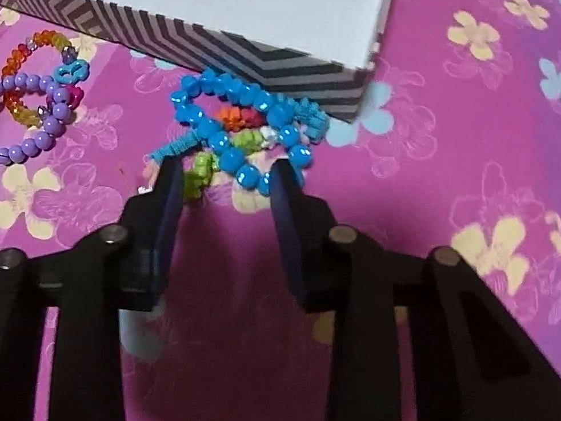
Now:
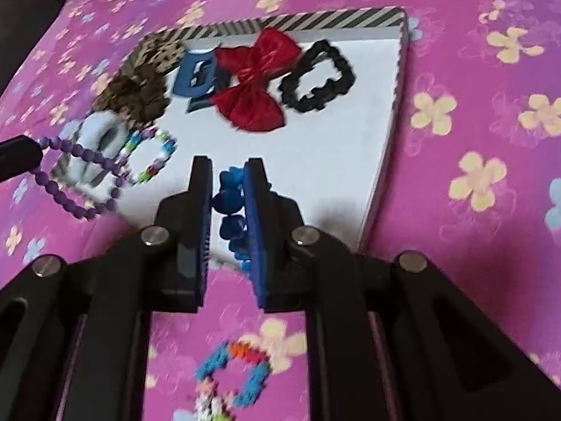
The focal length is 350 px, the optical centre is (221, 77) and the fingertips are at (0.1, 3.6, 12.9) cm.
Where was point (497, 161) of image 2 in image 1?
[489, 26]
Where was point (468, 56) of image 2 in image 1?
out of view
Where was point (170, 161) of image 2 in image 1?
out of view
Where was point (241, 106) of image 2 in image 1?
out of view
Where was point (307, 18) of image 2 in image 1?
out of view
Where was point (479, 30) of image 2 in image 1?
out of view
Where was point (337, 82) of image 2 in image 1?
out of view
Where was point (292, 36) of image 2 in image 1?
out of view
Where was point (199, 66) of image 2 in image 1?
out of view
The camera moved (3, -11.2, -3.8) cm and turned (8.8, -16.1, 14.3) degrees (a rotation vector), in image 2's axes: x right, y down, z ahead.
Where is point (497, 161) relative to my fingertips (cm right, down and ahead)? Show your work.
Match in image 1: (489, 26)
Lens distortion: too large to triangulate
Depth by eye ≈ 16.9 cm
Right of the camera ≈ 17.8 cm
Down from the camera ≈ 5.4 cm
Offset = (right, down, depth) − fingertips = (17.8, 5.4, 16.9) − (0.1, 3.6, 12.9) = (17.7, 1.8, 4.0) cm
If I closed now, would that point be between the fingertips? no
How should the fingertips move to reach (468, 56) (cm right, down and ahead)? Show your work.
Match in image 1: out of view, so can't triangulate
Depth by eye ≈ 23.1 cm
Right of the camera ≈ 20.0 cm
Down from the camera ≈ -1.7 cm
Offset = (right, down, depth) − fingertips = (20.0, -1.7, 23.1) − (0.1, 3.6, 12.9) = (19.9, -5.3, 10.2) cm
If I closed now, would that point be between the fingertips? no
